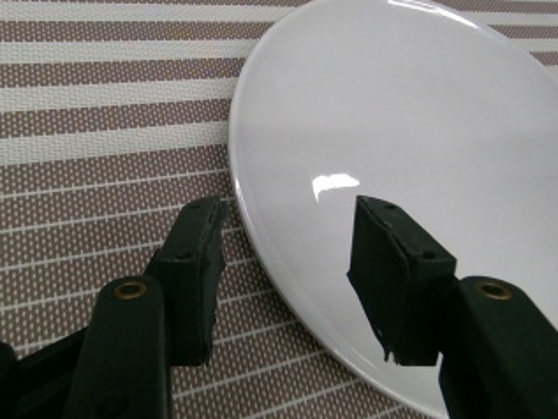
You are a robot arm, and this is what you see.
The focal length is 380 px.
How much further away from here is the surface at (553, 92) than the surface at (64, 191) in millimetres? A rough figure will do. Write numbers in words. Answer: Eighty-two millimetres.
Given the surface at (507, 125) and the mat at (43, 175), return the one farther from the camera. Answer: The surface at (507, 125).
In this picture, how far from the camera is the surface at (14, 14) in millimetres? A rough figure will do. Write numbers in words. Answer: One hundred fifty-two millimetres.
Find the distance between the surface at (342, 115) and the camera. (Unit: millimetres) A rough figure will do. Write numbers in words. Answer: One hundred seventy-eight millimetres.
